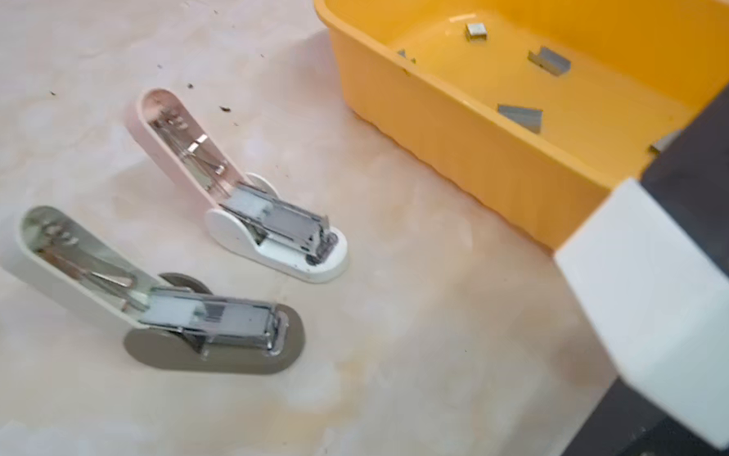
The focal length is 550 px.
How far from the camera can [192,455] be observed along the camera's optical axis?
215mm

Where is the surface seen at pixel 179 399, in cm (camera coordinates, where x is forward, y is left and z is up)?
(23.0, 7.1, -6.2)

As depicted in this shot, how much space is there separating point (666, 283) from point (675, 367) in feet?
0.033

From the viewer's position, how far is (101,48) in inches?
15.78

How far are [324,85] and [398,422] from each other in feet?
0.705

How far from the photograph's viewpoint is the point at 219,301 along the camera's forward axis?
23.4 cm

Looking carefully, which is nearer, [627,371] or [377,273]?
[627,371]

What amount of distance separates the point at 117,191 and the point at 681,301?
295 mm

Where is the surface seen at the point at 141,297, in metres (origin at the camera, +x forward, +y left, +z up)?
(0.228, 0.086, -0.025)

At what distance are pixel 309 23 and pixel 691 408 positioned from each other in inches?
15.08

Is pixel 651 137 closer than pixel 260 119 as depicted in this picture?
Yes

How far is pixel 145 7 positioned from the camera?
43.5 centimetres

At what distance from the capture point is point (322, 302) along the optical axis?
0.824ft

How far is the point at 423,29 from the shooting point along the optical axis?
0.376 metres

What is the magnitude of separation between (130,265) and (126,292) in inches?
0.40

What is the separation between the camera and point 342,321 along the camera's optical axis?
24.4 cm

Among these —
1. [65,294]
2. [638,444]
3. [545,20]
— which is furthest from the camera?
[545,20]

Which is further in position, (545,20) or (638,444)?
(545,20)

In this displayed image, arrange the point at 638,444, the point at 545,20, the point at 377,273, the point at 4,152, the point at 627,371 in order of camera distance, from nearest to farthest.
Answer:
the point at 627,371 → the point at 638,444 → the point at 377,273 → the point at 4,152 → the point at 545,20

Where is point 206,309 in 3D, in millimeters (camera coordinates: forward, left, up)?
(231, 62, -30)

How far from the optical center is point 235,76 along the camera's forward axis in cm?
37.0

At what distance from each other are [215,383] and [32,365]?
77 millimetres

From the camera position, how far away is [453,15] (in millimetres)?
383
